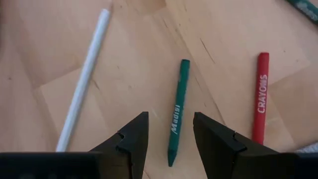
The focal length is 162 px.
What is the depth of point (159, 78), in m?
0.140
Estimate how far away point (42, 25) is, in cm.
14.5
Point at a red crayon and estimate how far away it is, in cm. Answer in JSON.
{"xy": [260, 95], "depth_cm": 13.4}
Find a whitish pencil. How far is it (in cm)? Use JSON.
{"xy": [82, 79], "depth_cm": 13.7}
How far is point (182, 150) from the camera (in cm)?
13.5
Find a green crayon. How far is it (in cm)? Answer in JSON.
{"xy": [177, 116], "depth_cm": 13.3}
